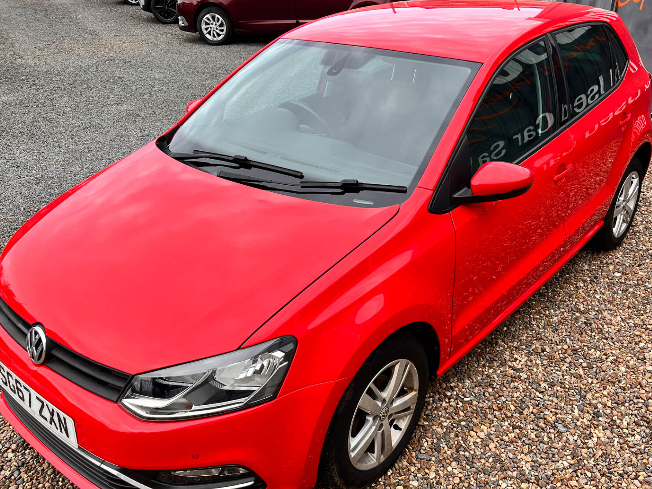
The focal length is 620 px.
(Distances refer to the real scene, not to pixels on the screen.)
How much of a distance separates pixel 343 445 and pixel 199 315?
2.53 feet

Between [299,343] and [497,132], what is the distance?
5.02ft

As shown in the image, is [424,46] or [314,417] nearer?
[314,417]

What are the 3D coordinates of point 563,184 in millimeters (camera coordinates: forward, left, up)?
(3485, -1335, 339)

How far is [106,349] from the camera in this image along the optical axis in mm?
2202

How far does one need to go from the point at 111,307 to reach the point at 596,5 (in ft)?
26.5

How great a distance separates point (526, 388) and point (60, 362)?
234 centimetres

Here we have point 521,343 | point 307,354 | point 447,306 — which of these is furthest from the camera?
point 521,343

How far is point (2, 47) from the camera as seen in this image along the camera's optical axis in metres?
11.4

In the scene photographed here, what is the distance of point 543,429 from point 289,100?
84.5 inches

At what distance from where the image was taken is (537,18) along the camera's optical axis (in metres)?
3.53

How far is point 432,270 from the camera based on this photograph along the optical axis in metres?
2.63

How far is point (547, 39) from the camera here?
3.47 m

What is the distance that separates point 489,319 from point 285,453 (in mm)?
1460

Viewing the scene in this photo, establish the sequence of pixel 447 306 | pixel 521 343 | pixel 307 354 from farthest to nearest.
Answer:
pixel 521 343
pixel 447 306
pixel 307 354

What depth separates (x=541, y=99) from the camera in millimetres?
3333

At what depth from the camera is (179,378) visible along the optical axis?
2113 millimetres

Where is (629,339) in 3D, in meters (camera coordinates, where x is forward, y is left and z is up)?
(3.75, -1.86, -0.58)

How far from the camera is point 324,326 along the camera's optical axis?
2219 mm

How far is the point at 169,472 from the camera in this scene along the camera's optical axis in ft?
7.26

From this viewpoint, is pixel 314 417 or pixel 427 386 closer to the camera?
pixel 314 417

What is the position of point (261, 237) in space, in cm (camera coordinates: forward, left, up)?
(253, 26, 3)

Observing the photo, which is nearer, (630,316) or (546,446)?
(546,446)
